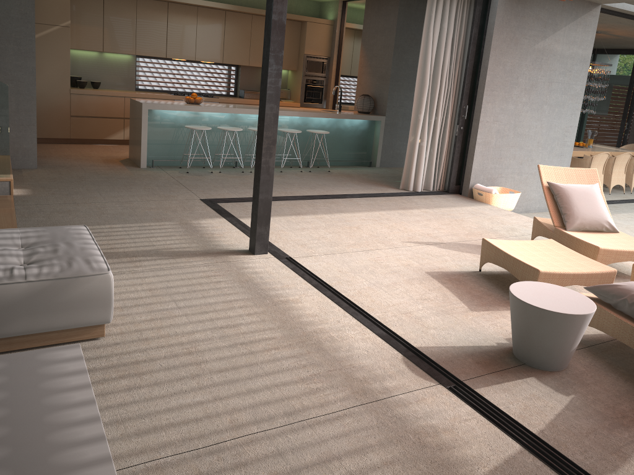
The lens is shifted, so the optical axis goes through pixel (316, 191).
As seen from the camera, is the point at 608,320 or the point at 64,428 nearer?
the point at 64,428

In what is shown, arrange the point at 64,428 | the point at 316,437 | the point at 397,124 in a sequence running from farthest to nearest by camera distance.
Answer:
1. the point at 397,124
2. the point at 316,437
3. the point at 64,428

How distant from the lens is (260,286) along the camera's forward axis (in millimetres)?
3901

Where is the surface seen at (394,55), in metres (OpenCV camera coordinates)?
(1.31, -2.32, 9.29)

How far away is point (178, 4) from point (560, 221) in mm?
7278

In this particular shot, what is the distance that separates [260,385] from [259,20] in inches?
345

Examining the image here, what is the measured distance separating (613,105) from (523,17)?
30.7 feet

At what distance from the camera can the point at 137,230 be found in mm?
4879

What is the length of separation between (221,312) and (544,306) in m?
1.90

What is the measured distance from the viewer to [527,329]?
10.2 ft

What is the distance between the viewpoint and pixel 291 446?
7.42 feet

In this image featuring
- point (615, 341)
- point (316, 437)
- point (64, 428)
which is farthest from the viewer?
point (615, 341)

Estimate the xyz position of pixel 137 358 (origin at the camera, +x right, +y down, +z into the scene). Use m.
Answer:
(-0.92, 0.86, 2.81)

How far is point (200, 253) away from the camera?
14.6 ft

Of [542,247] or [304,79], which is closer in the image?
[542,247]

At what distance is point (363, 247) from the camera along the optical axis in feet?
16.7

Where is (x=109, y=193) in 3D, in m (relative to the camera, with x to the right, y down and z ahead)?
(-2.30, 0.03, 6.06)

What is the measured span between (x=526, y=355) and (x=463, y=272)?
1.52 meters

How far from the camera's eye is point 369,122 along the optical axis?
31.4 feet

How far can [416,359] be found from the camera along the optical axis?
3.08 meters

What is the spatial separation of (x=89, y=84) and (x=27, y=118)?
2886 millimetres

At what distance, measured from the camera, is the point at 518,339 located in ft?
10.5

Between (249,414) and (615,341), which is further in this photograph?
(615,341)
